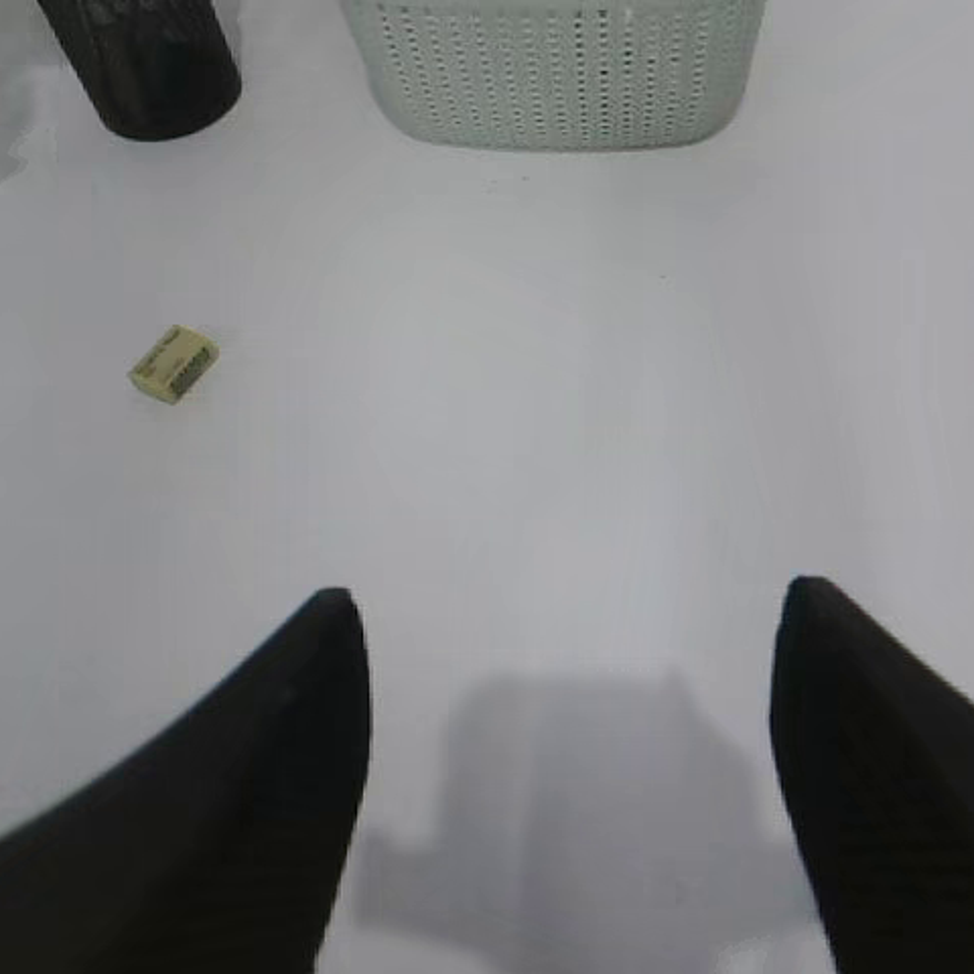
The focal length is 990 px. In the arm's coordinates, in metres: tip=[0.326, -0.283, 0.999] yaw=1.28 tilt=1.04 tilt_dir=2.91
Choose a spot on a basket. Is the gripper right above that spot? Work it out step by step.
Basket: pixel (467, 72)
Going straight down, the gripper lands at: (640, 949)
Offset right in the image ≈ -0.057 m
Offset up in the image ≈ 0.360 m
Image right, in the arm's axes = (cos(yaw), sin(yaw)) = (cos(1.28), sin(1.28)) = (0.287, 0.958)
Image up, in the arm's axes = (-sin(yaw), cos(yaw)) = (-0.958, 0.287)
Move = offset right × image right + offset up × image up = -0.057 × (0.287, 0.958) + 0.360 × (-0.958, 0.287) = (-0.361, 0.049) m
New position = tip + move = (0.326, -0.283) + (-0.361, 0.049) = (-0.035, -0.234) m
Length of the move = √((-0.361)² + 0.049²) = 0.364 m
Lined up (within 0.02 m)? 0.364 ≥ 0.02, so no
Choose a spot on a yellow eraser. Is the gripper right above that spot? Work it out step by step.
Yellow eraser: pixel (183, 354)
Going straight down, the gripper lands at: (640, 949)
Offset right in the image ≈ -0.179 m
Offset up in the image ≈ 0.231 m
Image right, in the arm's axes = (cos(yaw), sin(yaw)) = (cos(1.28), sin(1.28)) = (0.287, 0.958)
Image up, in the arm's axes = (-sin(yaw), cos(yaw)) = (-0.958, 0.287)
Move = offset right × image right + offset up × image up = -0.179 × (0.287, 0.958) + 0.231 × (-0.958, 0.287) = (-0.273, -0.105) m
New position = tip + move = (0.326, -0.283) + (-0.273, -0.105) = (0.053, -0.388) m
Length of the move = √((-0.273)² + (-0.105)²) = 0.292 m
Lined up (within 0.02 m)? 0.292 ≥ 0.02, so no
